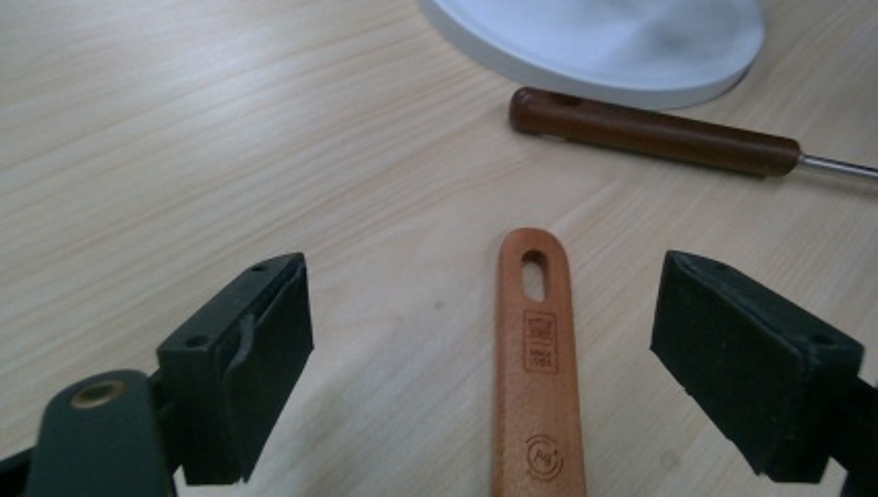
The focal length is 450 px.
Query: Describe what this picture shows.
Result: A gripper's two dark jaws are open over a light wood-grain surface, with a reddish-brown handle with engraved marks between them, and a dark brown handle on a metal rod and a pale round object further back.
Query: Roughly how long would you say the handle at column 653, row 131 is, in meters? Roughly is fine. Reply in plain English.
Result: Judging from the image, the handle at column 653, row 131 is about 0.13 meters long.
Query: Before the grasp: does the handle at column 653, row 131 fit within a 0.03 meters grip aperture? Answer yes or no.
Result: Yes.
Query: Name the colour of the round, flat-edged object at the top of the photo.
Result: White or pale bluish-grey
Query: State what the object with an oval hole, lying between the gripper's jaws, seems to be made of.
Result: It seems to be made of wood.
